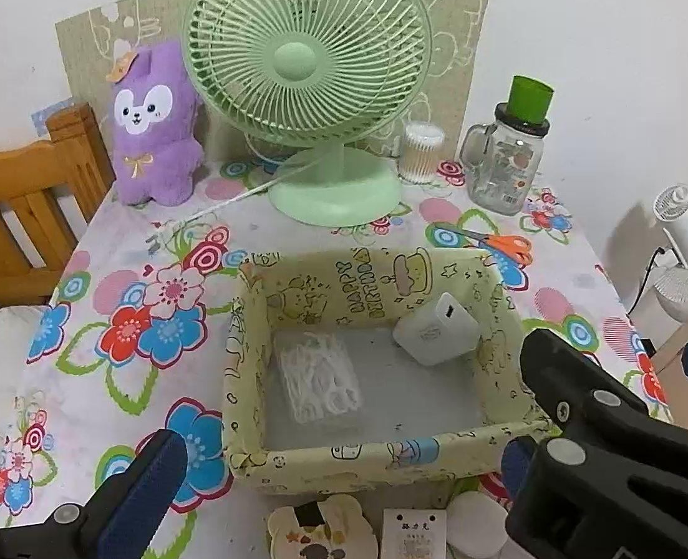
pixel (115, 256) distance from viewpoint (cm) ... 41
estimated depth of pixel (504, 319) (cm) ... 26
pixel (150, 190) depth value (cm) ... 46
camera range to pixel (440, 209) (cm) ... 49
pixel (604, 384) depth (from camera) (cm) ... 7
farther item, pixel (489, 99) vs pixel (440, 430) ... pixel (489, 99)
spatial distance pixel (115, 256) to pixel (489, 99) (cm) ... 57
